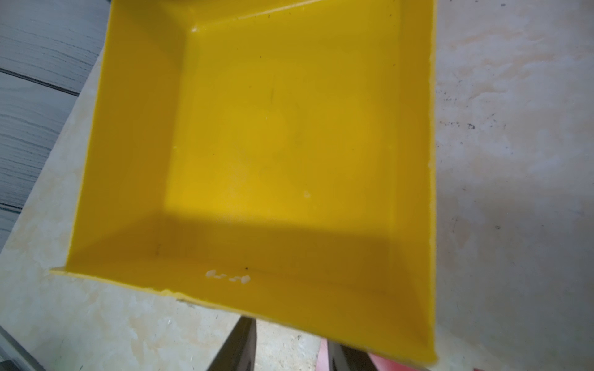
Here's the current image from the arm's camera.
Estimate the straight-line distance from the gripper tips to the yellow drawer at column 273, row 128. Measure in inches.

4 in.

